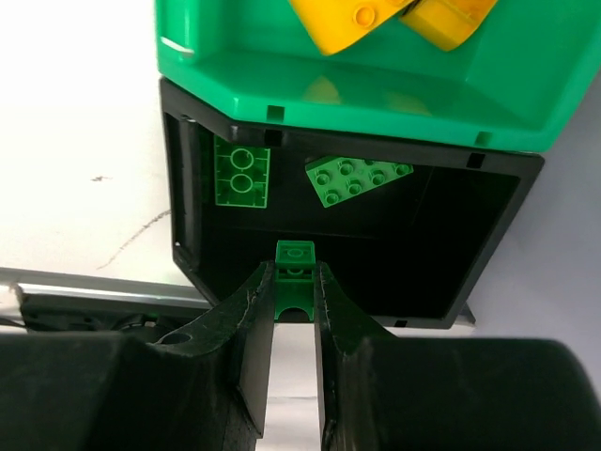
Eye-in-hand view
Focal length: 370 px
Input: How much space is there between your fingertips and the small green lego at [295, 281], in millimetres? Number only.
Output: 11
Input: How much space is there between your fingertips and the black bin at [184, 189], in millimetres? Number only.
Output: 96
Input: How much space is there between your fingertips and the green container at [376, 95], in millimetres? Number only.
Output: 84
